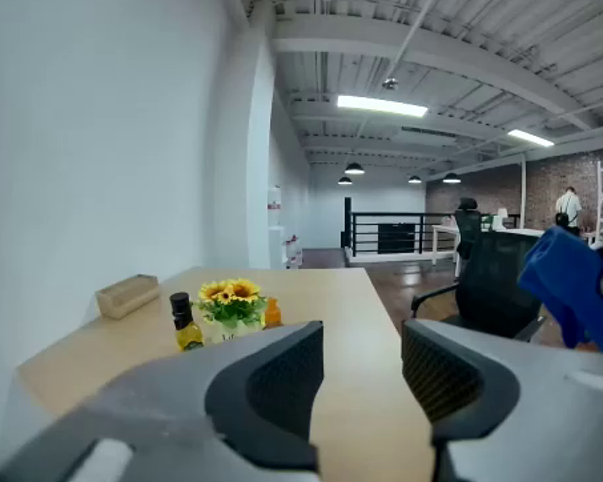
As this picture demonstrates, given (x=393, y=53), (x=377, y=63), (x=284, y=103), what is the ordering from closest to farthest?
(x=393, y=53)
(x=377, y=63)
(x=284, y=103)

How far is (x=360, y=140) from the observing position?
4362 mm

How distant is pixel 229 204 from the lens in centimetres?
143.7

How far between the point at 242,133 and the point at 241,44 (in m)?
0.820

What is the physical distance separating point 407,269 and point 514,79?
322.6cm

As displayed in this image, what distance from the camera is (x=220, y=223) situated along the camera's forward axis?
4.811ft

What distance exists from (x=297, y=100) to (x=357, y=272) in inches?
133.82

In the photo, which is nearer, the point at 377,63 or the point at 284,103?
the point at 377,63

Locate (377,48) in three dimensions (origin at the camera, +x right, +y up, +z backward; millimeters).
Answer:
(604, 1800, -1284)

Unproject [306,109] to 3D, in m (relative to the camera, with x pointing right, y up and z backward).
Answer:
(-0.001, 2.352, -3.213)

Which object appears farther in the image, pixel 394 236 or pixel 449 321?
pixel 394 236

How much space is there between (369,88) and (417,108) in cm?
103.6

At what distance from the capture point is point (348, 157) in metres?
4.669

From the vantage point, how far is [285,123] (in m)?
3.140

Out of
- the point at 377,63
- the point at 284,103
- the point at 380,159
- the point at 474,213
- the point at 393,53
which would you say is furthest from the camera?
the point at 380,159

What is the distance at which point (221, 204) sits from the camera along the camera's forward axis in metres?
1.443

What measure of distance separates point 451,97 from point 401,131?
1225 mm

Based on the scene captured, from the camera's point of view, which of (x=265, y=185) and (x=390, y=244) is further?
(x=390, y=244)

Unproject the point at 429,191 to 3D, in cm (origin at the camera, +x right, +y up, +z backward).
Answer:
(326.2, 126.4, -436.7)

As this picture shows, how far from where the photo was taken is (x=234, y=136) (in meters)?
1.355

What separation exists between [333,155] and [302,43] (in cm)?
350.7

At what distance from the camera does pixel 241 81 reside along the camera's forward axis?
50.37 inches

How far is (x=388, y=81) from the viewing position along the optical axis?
1.573 meters
